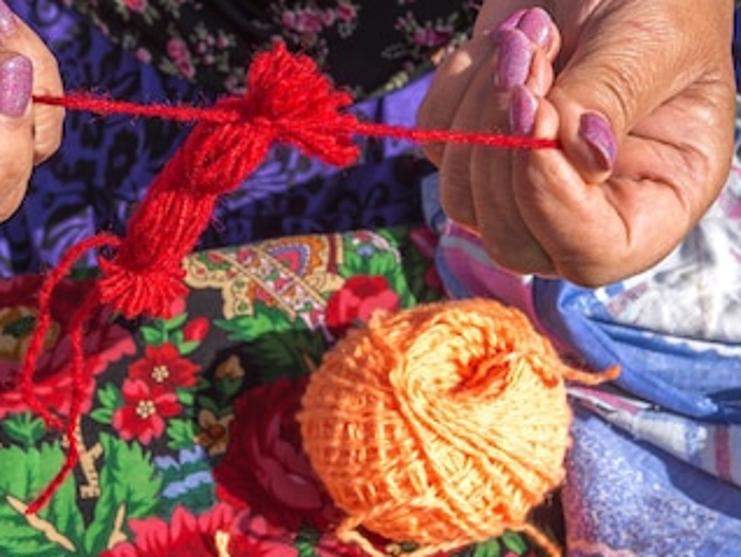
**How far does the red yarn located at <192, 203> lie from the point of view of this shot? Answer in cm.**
Roughly 50.3 cm

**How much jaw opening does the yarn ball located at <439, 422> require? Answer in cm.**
Roughly 7.4 cm

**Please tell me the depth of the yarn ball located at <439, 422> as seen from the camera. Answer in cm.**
Roughly 55.1 cm

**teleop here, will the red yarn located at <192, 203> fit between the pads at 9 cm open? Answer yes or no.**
Yes

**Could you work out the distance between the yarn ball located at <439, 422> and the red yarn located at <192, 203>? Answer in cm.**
Roughly 10.5 cm

